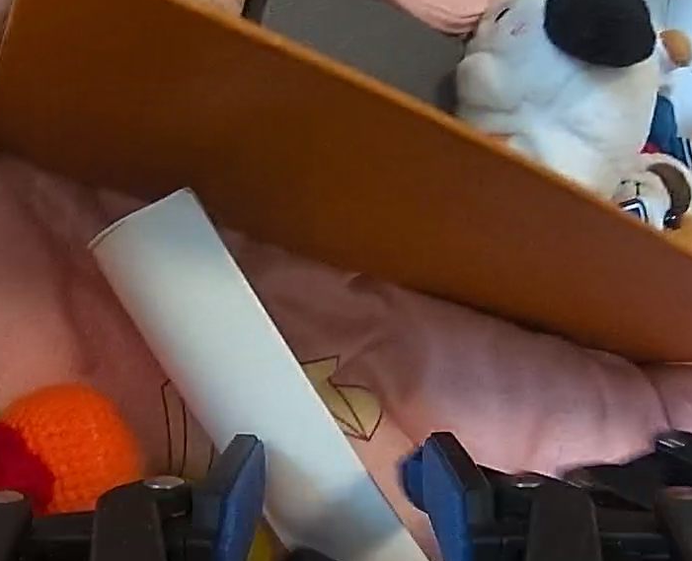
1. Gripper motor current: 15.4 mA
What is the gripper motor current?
The gripper motor current is 15.4 mA.
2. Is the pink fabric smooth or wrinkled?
Wrinkled
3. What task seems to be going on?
Picking up a white tube-shaped object
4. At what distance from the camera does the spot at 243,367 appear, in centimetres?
16.7
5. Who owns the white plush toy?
I can't tell from the photo who owns it.
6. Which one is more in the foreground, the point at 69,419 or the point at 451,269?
point at 69,419
